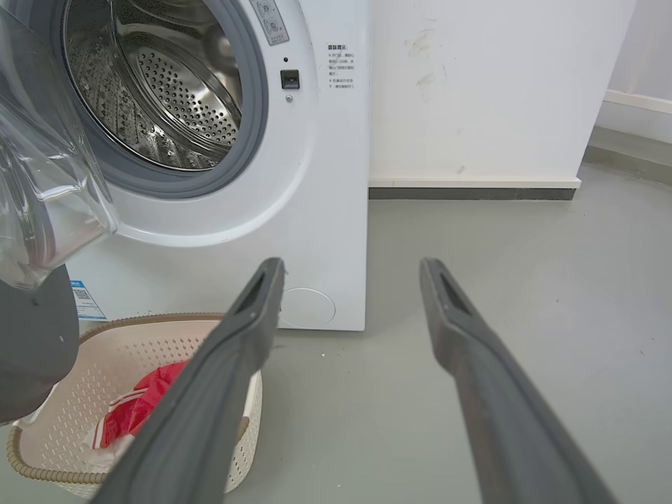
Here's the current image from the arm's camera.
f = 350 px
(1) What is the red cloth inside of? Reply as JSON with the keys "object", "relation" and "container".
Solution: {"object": "red cloth", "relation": "in", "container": "laundry basket"}
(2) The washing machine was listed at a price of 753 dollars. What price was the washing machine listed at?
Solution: 753 dollars
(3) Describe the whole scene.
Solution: A white front-loading washing machine stands against a white wall with its round door open, showing a metal drum. A light-coloured basket with a brown rim sits on the grey floor, holding some red and white fabric. Two grey gripper fingers extend into view from the bottom.
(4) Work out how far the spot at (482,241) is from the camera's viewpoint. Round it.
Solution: around 0.95 m
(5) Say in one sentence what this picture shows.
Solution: A gripper's two grey fingers reach toward an open white front-loading washing machine with a laundry basket on the floor in front of it.
